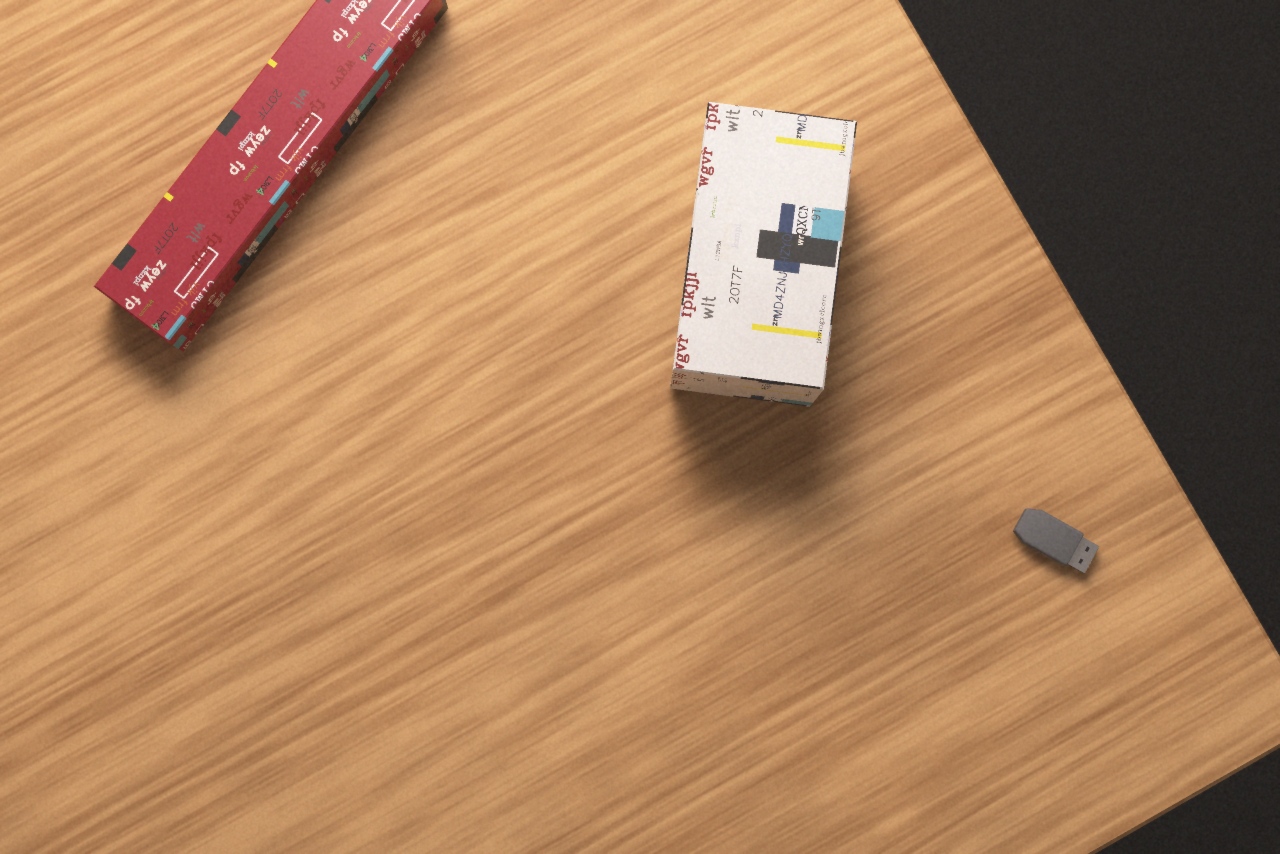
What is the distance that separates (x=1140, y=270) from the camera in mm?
1935

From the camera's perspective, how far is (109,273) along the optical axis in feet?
3.20

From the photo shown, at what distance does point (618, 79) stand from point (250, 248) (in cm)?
18.6

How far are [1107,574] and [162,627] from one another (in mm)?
428

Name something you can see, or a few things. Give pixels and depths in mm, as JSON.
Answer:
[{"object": "box", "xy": [763, 254], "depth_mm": 936}]

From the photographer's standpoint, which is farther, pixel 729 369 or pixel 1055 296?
pixel 1055 296

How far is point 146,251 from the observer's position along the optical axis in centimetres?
97.7

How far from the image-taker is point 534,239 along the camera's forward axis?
1014 mm

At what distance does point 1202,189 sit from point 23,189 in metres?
1.21

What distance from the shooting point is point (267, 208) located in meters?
0.98

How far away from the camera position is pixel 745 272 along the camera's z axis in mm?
935

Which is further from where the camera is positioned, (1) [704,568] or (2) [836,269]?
(1) [704,568]

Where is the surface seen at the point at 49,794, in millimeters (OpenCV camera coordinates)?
(-265, 165, 991)

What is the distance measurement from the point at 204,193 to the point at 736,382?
25.1cm

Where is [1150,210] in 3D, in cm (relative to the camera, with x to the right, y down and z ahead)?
(44.8, -19.0, 193.9)

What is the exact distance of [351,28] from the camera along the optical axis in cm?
98.6

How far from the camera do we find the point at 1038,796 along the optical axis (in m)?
0.99
